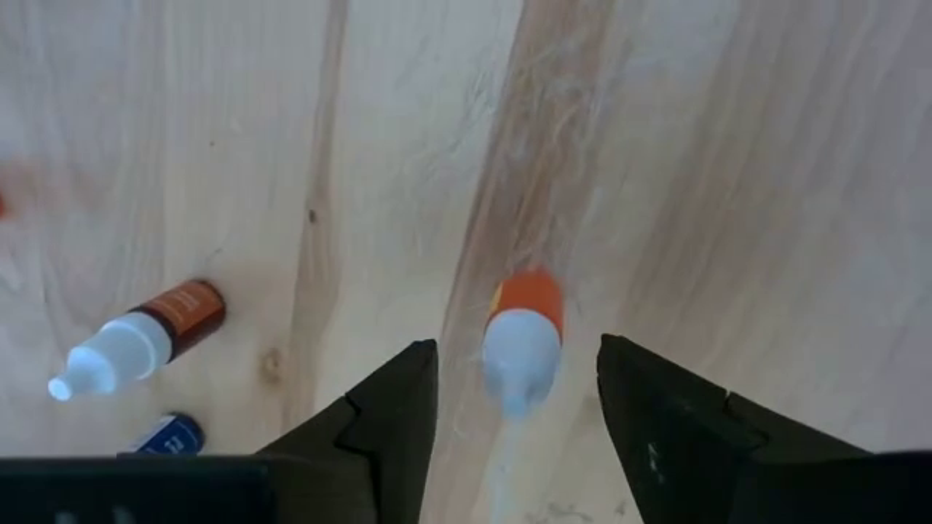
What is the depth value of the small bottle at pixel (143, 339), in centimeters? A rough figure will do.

12cm.

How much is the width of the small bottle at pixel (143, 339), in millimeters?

17mm.

